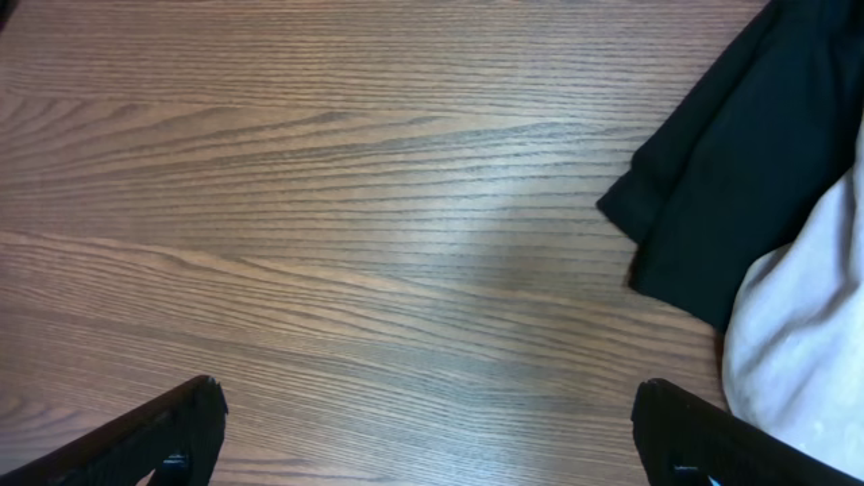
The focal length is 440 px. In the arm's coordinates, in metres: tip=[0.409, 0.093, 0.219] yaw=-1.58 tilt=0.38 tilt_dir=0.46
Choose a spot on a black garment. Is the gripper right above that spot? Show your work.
Black garment: at (748, 153)
Spot straight below the gripper: (486, 262)
Gap right in the image ≈ 0.156 m
Gap up in the image ≈ 0.073 m
Image right, in the arm's axes = (cos(yaw), sin(yaw)) = (cos(-1.58), sin(-1.58)) = (-0.009, -1.000)
Image up, in the arm's axes = (-sin(yaw), cos(yaw)) = (1.000, -0.009)
Move = gap right × image right + gap up × image up = 0.156 × (-0.009, -1.000) + 0.073 × (1.000, -0.009) = (0.072, -0.157) m
New position = tip + move = (0.409, 0.093) + (0.072, -0.157) = (0.481, -0.064) m
Distance to move = √(0.072² + (-0.157)²) = 0.173 m
Lined up (within 0.02 m)? 0.173 ≥ 0.02, so no
